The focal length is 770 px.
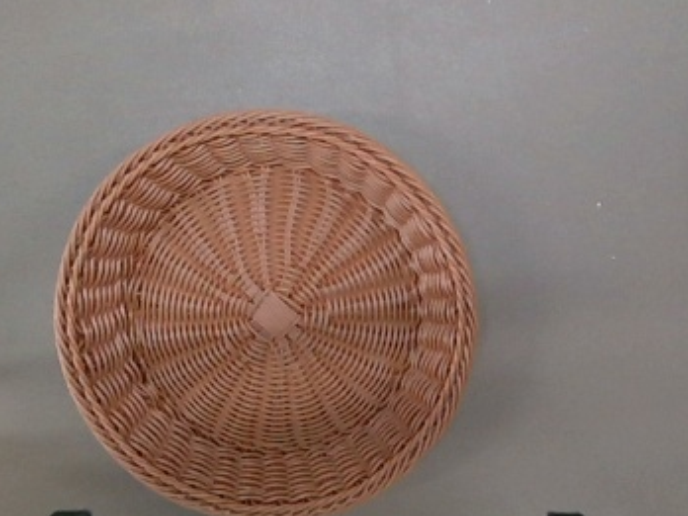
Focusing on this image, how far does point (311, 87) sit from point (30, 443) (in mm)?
353

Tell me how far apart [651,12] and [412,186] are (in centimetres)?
22.8

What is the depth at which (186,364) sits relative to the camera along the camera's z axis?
588 mm

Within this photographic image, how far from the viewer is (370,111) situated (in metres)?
0.574

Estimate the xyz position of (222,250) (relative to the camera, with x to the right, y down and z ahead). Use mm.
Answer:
(-90, -6, 578)

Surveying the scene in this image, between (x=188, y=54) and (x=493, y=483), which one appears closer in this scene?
(x=188, y=54)

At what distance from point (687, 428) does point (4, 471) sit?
546 millimetres

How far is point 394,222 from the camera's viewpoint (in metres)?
0.566

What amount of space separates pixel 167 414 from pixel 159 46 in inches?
10.76

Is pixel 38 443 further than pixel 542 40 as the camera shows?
Yes

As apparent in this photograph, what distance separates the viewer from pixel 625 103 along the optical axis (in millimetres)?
571

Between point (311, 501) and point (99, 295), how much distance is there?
8.37 inches

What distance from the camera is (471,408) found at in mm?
602

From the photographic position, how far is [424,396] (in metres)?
0.558

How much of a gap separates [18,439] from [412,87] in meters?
0.409

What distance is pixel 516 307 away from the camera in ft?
1.940

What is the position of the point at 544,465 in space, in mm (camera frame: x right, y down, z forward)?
(162, 168, 607)

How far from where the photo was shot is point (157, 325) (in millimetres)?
586

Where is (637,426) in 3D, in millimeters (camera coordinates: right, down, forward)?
(237, 136, 603)

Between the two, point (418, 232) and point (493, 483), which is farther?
point (493, 483)

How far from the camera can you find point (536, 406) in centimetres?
60.1
